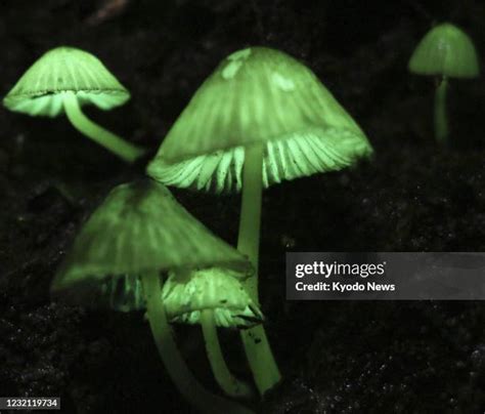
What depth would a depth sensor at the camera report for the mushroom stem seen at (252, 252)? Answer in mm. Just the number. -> 91
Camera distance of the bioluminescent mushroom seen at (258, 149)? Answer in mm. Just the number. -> 91
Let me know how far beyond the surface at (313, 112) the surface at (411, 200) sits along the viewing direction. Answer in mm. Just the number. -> 20
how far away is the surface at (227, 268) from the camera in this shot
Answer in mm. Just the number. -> 86
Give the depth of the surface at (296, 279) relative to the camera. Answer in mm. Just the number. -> 101
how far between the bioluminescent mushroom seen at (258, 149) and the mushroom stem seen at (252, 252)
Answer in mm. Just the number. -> 9
